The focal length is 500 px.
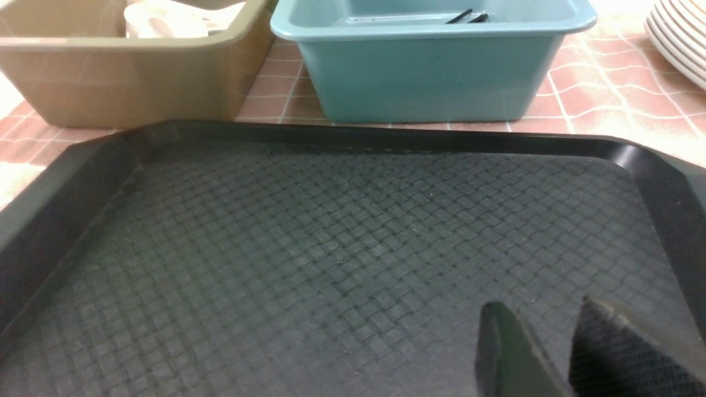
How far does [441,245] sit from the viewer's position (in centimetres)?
31.8

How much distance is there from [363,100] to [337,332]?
0.690 feet

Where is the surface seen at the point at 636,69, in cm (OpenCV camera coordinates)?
(25.6, -13.0, 47.1)

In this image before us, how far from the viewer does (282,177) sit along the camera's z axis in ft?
1.240

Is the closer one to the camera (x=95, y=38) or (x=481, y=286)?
(x=481, y=286)

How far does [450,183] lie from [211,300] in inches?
7.14

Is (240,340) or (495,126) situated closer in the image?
(240,340)

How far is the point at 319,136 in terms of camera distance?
406 millimetres

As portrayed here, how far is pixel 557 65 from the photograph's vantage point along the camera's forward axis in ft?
1.591

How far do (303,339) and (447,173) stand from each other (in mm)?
169

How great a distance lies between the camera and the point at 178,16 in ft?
1.872

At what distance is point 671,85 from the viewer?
17.54 inches

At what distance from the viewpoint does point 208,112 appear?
1.383 feet

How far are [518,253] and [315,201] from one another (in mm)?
141

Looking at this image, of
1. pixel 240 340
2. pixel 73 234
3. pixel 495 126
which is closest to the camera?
pixel 240 340

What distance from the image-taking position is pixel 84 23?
520 mm

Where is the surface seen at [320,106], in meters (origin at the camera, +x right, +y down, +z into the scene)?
(-0.039, -0.093, 0.458)

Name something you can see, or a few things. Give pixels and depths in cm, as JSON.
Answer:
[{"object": "black rectangular plastic tray", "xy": [353, 264], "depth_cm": 30.8}]
